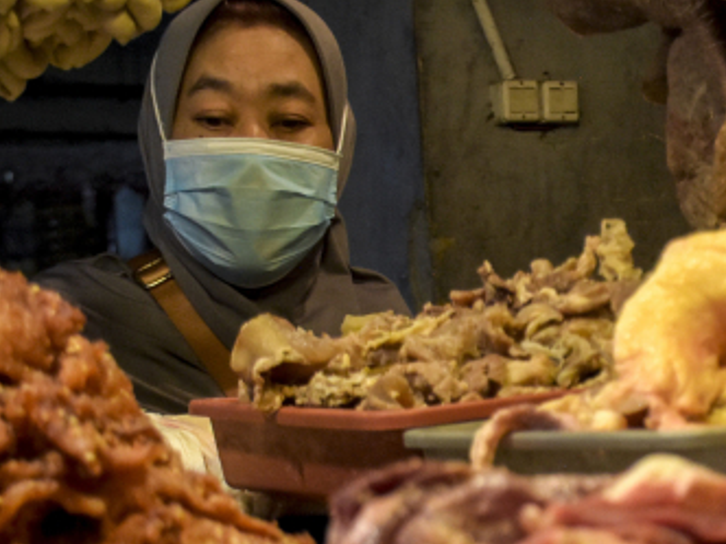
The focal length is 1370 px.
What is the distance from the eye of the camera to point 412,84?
5.04 metres

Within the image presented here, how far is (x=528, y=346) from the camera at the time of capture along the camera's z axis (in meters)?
2.13

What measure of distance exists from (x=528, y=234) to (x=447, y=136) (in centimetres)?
49

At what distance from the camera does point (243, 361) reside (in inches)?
87.1

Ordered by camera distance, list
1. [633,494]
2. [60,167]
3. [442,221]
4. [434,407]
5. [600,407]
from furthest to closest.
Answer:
[60,167]
[442,221]
[434,407]
[600,407]
[633,494]

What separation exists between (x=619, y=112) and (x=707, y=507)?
4.75 metres

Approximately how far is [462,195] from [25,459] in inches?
158

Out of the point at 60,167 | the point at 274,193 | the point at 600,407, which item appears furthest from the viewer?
the point at 60,167

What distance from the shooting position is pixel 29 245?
38.7ft

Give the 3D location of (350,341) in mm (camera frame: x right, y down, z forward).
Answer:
(-17, 112, 2206)

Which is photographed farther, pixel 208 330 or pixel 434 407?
pixel 208 330

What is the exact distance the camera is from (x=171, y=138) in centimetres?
352

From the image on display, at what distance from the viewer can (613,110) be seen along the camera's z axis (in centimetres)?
530

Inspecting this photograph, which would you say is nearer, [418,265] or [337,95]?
[337,95]

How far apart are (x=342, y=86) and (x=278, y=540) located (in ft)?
8.34

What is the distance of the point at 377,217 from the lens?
5.31m

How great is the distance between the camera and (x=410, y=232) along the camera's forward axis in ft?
16.8

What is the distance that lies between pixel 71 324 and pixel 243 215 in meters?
2.11

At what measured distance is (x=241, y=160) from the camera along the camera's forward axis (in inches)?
132

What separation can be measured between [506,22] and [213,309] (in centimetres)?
210

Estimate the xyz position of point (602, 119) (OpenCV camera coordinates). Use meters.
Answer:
(0.92, -0.59, 5.28)

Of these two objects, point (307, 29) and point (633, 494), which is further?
point (307, 29)

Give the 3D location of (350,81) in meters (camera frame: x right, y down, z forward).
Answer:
(-0.04, -0.73, 5.37)
